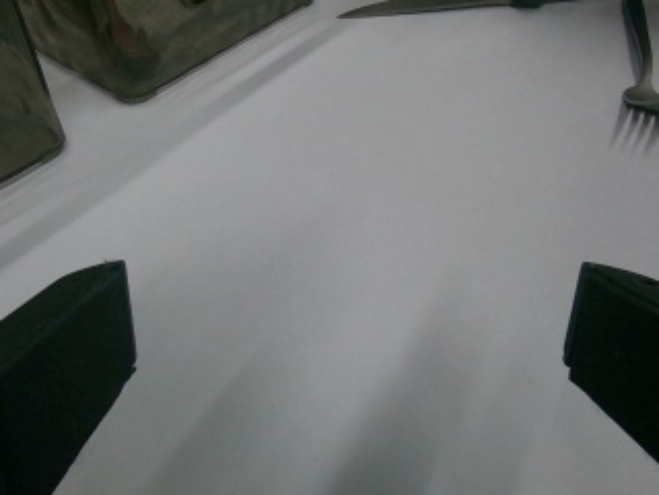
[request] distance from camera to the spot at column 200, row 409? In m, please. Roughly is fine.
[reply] 0.12 m.
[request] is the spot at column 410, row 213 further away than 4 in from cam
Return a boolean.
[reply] True
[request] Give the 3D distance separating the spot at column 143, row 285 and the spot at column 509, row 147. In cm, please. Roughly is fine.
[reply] 18 cm.
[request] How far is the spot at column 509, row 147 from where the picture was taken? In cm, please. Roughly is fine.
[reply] 22 cm.
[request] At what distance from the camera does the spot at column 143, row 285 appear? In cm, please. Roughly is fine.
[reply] 15 cm.
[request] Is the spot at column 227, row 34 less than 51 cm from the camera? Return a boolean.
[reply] True
